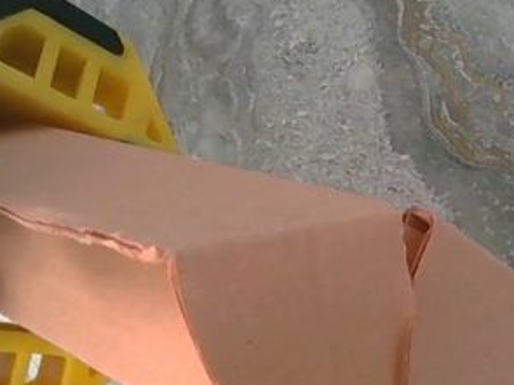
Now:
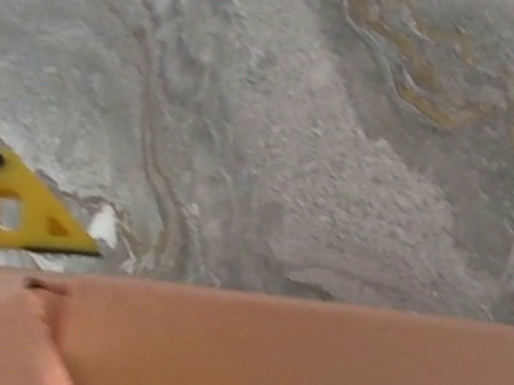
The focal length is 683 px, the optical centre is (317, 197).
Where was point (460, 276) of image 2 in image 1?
hidden
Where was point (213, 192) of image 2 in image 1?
[219, 150]
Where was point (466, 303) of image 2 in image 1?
hidden
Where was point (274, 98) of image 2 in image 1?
[306, 84]
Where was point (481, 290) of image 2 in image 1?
hidden
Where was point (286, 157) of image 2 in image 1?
[306, 141]
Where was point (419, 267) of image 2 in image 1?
hidden
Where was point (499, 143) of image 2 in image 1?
out of view
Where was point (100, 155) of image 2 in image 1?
hidden
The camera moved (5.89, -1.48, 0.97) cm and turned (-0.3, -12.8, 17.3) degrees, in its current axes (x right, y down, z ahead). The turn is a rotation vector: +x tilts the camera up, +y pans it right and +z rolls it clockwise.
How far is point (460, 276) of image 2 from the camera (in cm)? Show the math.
In image 1: hidden, so can't triangulate
Depth ≈ 20.4 cm
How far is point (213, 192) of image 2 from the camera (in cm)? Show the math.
In image 1: (219, 150)
Lens distortion: small
Corrected for the turn = (219, 150) rotated by (0.3, 12.8, -17.3) degrees = (360, 155)
Parallax in x = 360 − 213 = 147 px
Pixels from centre = 360 − 317 = 43 px
Depth = (focal length × move right − pixels from centre × move ahead) ÷ parallax = (683 × 5.89 − 43 × 0.97) ÷ 147 = (4022.87 − 41.71) ÷ 147 = 3981.16 ÷ 147 = 27.1 cm
